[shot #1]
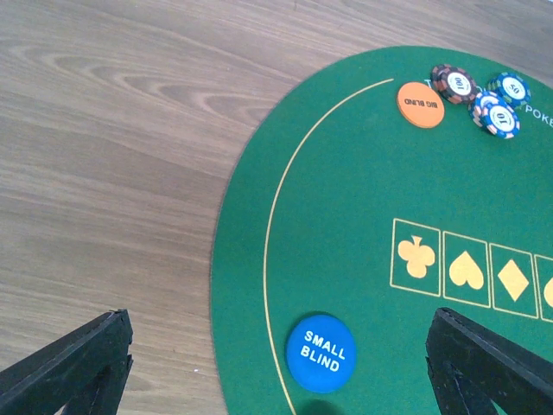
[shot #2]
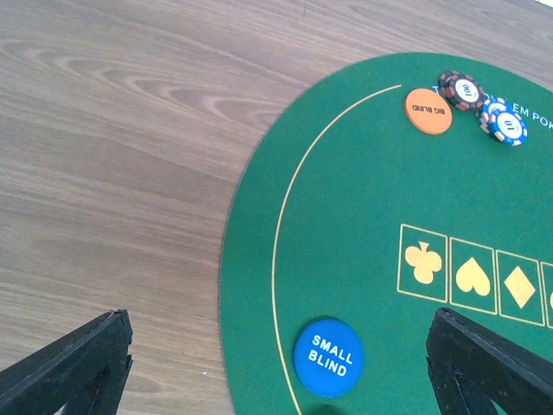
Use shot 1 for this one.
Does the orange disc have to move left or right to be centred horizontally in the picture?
left
